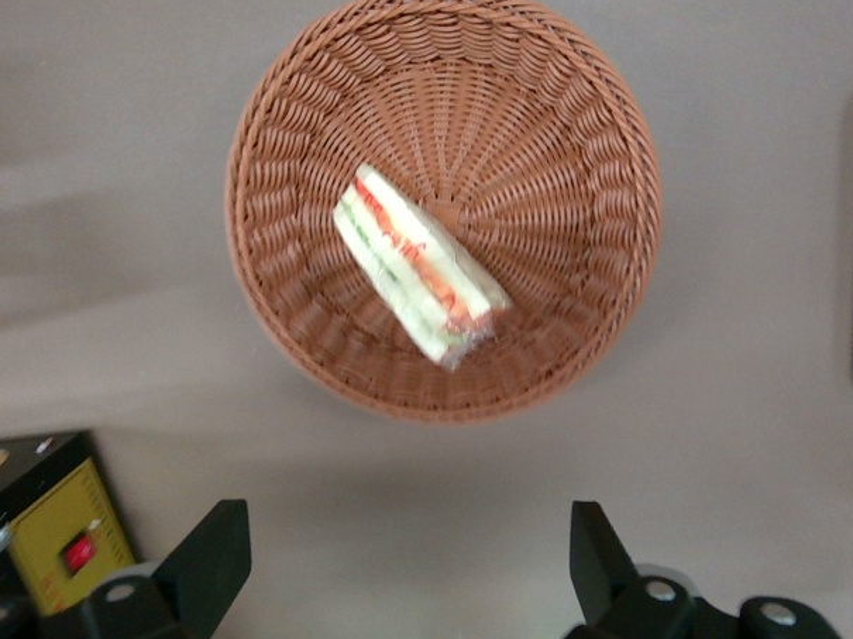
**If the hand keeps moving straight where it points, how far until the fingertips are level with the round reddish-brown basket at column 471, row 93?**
About 24.6 centimeters

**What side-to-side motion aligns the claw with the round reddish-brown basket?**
Right by 2.5 centimeters

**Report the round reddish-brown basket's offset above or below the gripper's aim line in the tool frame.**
Up by 17.9 centimeters

